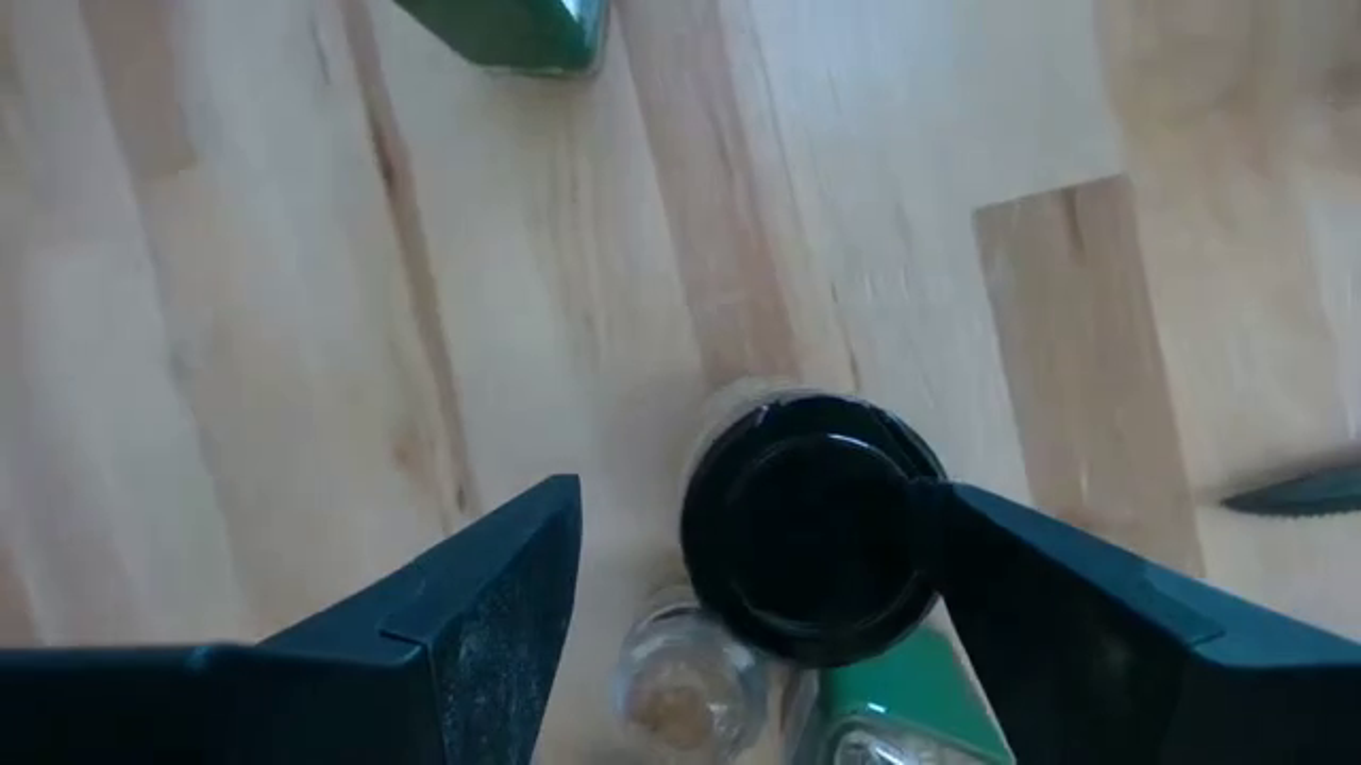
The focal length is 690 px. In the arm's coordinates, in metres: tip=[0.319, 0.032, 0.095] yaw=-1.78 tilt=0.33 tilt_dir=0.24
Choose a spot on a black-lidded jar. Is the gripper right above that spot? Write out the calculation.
Black-lidded jar: pixel (815, 547)
Where the gripper would land: (761, 497)
Gap right in the picture ≈ 0.009 m
Gap up in the picture ≈ -0.008 m
Picture right, in the arm's axes = (cos(yaw), sin(yaw)) = (cos(-1.78), sin(-1.78)) = (-0.208, -0.978)
Picture up, in the arm's axes = (-sin(yaw), cos(yaw)) = (0.978, -0.208)
Move = gap right * picture right + gap up * picture up = 0.009 * (-0.208, -0.978) + (-0.008) * (0.978, -0.208) = (-0.010, -0.007) m
New position = tip + move = (0.319, 0.032) + (-0.010, -0.007) = (0.309, 0.025) m
Length of the move = sqrt((-0.010)^2 + (-0.007)^2) = 0.012 m
Lined up (within 0.02 m)? 0.012 < 0.02, so yes
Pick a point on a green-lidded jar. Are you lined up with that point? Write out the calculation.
Green-lidded jar: pixel (894, 712)
Where the gripper would land: (761, 497)
Gap right in the picture ≈ 0.027 m
Gap up in the picture ≈ -0.054 m
Picture right, in the arm's axes = (cos(yaw), sin(yaw)) = (cos(-1.78), sin(-1.78)) = (-0.208, -0.978)
Picture up, in the arm's axes = (-sin(yaw), cos(yaw)) = (0.978, -0.208)
Move = gap right * picture right + gap up * picture up = 0.027 * (-0.208, -0.978) + (-0.054) * (0.978, -0.208) = (-0.058, -0.015) m
New position = tip + move = (0.319, 0.032) + (-0.058, -0.015) = (0.261, 0.017) m
Length of the move = sqrt((-0.058)^2 + (-0.015)^2) = 0.060 m
Lined up (within 0.02 m)? 0.060 >= 0.02, so no
